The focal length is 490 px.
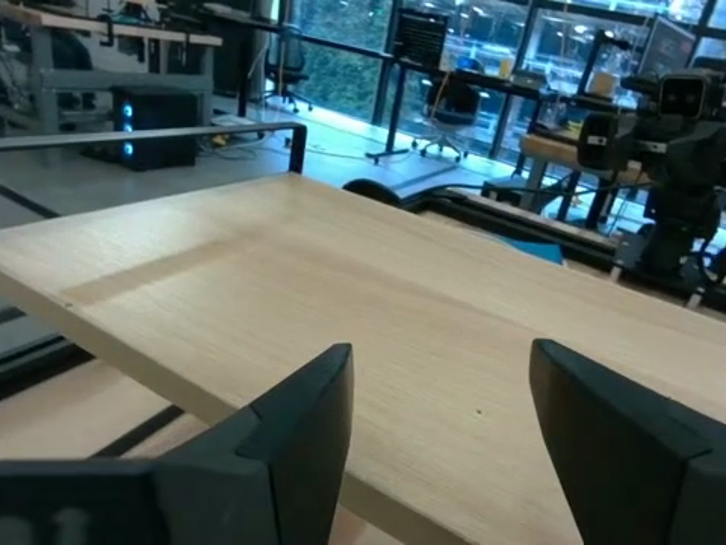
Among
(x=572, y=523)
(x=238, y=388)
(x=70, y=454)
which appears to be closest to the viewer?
(x=572, y=523)

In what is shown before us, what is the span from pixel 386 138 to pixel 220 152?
5.900ft

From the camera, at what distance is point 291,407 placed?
2.90 inches

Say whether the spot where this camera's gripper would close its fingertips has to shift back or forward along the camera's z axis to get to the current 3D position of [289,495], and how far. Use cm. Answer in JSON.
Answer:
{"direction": "back", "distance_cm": 4.6}

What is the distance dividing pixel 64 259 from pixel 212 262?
0.052 m

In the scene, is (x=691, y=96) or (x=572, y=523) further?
(x=691, y=96)

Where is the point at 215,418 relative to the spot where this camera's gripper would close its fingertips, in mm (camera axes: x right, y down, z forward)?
(-57, 19, 25)

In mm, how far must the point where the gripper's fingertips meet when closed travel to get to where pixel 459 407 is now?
44

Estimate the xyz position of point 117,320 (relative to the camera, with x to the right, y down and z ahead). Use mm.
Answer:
(-77, 15, 158)

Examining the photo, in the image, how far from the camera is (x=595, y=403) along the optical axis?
0.246 feet

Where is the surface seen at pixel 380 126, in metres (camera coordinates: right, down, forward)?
(0.191, -1.546, 5.211)

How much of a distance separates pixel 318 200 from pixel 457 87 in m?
4.870

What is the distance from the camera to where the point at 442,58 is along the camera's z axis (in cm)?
429.8

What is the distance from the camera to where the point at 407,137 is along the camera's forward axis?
517.2 centimetres

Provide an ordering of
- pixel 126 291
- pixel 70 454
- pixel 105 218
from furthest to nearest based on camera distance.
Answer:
pixel 70 454 → pixel 105 218 → pixel 126 291

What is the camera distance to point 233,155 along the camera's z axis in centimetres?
409.4

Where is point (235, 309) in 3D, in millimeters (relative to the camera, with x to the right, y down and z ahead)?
(-45, 13, 177)

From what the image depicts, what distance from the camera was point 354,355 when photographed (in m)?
0.163

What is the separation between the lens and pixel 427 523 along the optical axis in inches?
4.24

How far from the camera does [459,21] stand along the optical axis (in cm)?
422.9

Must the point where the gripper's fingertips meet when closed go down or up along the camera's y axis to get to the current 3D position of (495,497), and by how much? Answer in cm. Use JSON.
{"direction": "down", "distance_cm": 3.3}

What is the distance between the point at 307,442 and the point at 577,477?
4.8 cm

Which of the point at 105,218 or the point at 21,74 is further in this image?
the point at 21,74

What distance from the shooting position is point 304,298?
19.3cm

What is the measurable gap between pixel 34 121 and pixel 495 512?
386.2 centimetres

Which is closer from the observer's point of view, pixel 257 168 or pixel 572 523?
pixel 572 523

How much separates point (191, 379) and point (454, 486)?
0.248 feet
